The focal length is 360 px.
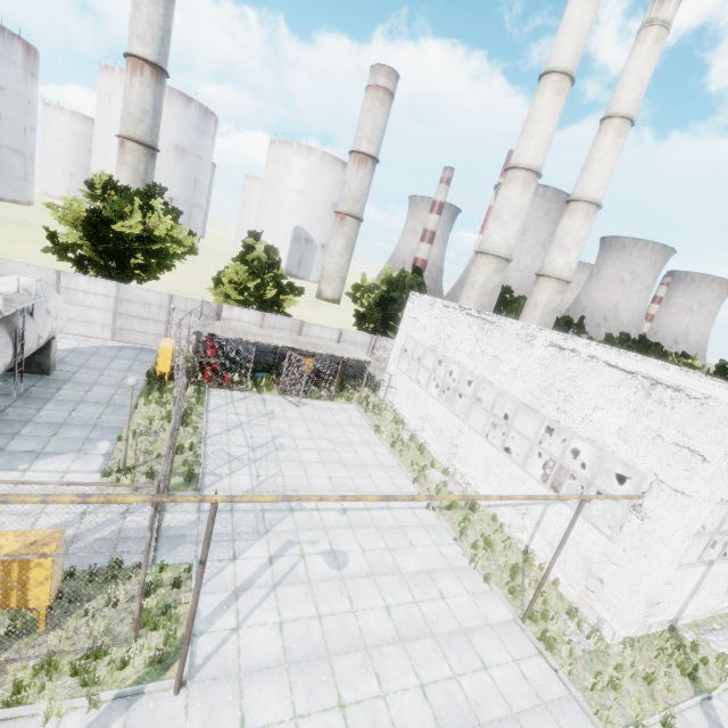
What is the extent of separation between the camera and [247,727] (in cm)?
688

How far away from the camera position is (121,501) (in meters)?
5.36

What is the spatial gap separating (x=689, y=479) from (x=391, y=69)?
2999 inches

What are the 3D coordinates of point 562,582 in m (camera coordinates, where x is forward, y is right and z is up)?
(12.70, 6.93, -7.64)

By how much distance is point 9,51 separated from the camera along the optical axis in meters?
77.0

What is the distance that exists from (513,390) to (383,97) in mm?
68380

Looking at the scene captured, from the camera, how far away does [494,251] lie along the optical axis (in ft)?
90.1

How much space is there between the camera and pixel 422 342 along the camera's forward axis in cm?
2289

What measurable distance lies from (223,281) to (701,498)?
2635cm

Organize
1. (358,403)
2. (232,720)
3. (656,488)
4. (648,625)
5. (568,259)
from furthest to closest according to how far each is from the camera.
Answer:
(568,259) > (358,403) > (648,625) > (656,488) > (232,720)

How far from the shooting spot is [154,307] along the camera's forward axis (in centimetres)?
2311

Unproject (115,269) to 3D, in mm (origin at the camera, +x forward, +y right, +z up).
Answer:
(23812, -16259, 6214)

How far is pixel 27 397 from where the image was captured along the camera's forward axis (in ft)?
48.8

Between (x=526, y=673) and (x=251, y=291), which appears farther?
(x=251, y=291)

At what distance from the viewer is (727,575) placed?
12758mm

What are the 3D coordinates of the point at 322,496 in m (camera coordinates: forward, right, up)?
(6.68, -0.76, -2.43)

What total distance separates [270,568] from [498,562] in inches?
325

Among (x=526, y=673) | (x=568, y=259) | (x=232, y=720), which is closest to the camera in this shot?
(x=232, y=720)

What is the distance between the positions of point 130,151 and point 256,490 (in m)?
64.4

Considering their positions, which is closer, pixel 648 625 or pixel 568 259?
pixel 648 625

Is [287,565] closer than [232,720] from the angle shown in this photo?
No

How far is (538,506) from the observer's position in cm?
1397

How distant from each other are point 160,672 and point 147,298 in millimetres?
20863
